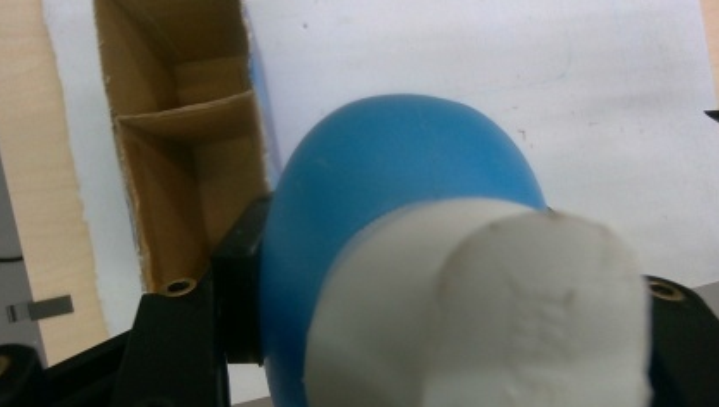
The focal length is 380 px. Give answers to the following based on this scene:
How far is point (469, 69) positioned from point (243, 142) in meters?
0.282

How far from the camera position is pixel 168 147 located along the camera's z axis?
34.0 centimetres

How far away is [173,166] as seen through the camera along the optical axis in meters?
0.345

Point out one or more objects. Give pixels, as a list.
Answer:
- white cap (509, 299)

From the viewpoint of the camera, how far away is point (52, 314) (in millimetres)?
414

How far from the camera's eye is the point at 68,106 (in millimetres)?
409

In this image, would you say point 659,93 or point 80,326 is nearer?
point 80,326

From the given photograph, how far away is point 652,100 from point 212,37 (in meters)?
0.540

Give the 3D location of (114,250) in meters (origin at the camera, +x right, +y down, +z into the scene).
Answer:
(-0.274, 0.053, 0.415)

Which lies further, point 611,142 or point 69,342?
point 611,142

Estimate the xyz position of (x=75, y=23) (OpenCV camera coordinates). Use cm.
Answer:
(-31.4, -19.9, 40.9)

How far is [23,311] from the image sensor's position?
1.404 feet

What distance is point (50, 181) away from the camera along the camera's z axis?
0.416 meters

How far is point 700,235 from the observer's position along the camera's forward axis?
0.492m

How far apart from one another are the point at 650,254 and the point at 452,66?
0.354 m

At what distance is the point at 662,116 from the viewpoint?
0.486 meters

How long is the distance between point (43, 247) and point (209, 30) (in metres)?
0.309

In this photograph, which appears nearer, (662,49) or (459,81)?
(459,81)
